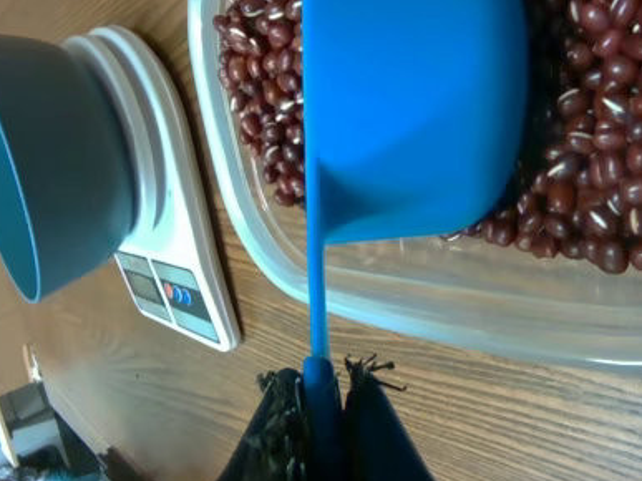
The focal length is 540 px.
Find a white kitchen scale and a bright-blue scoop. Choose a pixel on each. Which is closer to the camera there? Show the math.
White kitchen scale: pixel (168, 254), depth ≈ 36.1 cm
Bright-blue scoop: pixel (415, 29), depth ≈ 10.7 cm
Comparison: 10.7 < 36.1
Answer: bright-blue scoop
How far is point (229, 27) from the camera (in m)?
0.159
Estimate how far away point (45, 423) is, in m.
3.875
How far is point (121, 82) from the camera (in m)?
0.311
